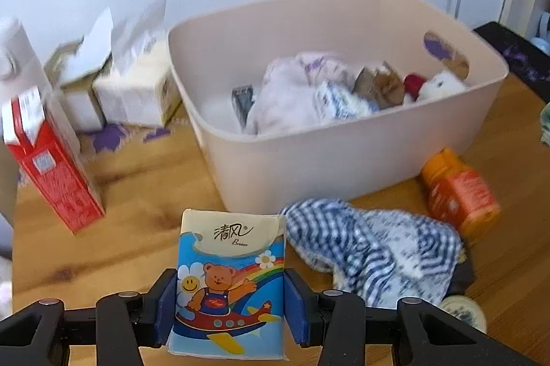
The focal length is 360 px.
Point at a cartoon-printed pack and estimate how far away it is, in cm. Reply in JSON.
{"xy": [230, 257], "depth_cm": 13.6}
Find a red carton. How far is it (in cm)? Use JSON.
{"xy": [36, 125], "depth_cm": 23.0}
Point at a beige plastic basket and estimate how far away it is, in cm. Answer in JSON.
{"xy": [222, 51], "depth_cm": 38.3}
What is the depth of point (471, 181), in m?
0.242
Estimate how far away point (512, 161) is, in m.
0.314
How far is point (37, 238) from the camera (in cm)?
32.2
